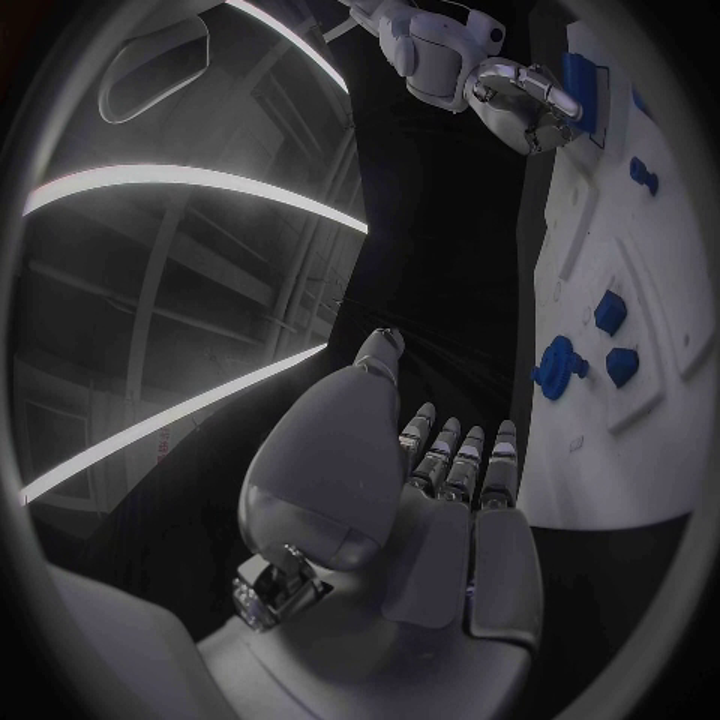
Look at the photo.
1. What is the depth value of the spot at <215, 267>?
1.69 meters.
